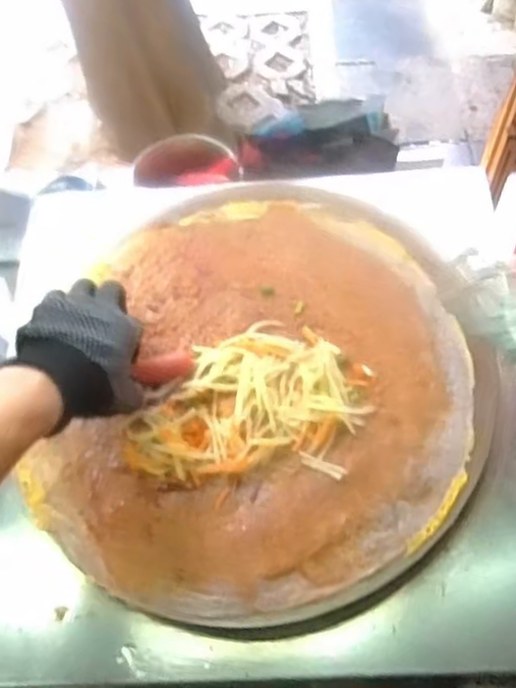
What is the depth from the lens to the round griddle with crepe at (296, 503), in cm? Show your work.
Edges: (15, 470), (484, 470)
Physical size across the line of sight ≈ 38.5 cm
Size in pixels = 484 - 15 = 469 px
Focal length ≈ 690 px
Distance = focal length × physical size / size in pixels = 690 × 38.5 / 469 = 56.6 cm
